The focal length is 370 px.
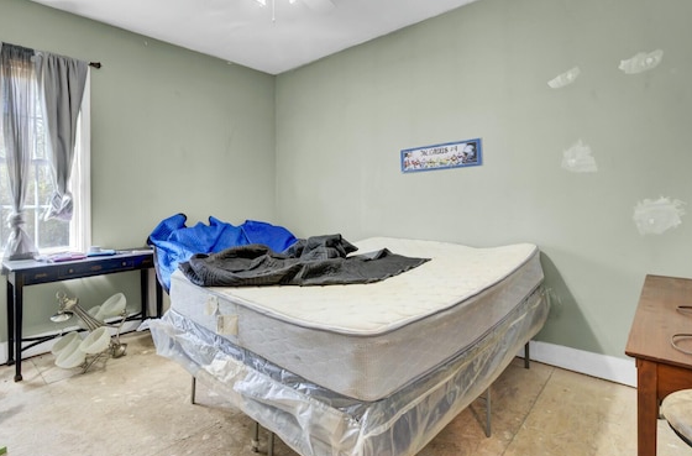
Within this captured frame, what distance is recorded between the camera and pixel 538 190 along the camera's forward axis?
2.60 m

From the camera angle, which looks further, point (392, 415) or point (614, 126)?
point (614, 126)

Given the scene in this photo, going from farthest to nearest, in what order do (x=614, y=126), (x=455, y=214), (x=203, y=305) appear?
1. (x=455, y=214)
2. (x=614, y=126)
3. (x=203, y=305)

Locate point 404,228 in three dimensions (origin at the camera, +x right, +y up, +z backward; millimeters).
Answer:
(506, 3, -3242)

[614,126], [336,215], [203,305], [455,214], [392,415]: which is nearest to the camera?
[392,415]

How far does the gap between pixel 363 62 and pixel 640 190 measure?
2.37 m

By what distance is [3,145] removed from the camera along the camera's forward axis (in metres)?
2.47

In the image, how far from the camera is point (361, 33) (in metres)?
3.22

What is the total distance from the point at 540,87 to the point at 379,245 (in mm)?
1575

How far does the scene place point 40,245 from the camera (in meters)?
2.73

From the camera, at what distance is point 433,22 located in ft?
9.77

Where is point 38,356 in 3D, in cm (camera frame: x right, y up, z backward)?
(-226, -95, -263)

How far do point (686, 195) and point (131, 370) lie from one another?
3552 mm

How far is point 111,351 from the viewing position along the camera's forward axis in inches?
104

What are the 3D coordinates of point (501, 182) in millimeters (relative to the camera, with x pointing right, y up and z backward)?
(1125, 337, -2737)

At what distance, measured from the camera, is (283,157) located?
418cm

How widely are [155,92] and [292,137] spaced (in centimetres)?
143

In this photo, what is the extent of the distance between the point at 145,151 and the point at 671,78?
12.4ft

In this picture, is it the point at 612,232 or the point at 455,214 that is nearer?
the point at 612,232

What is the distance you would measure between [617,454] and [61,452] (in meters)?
2.49

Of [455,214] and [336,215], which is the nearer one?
[455,214]

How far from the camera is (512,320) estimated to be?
6.66ft

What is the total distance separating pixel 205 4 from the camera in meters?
2.64
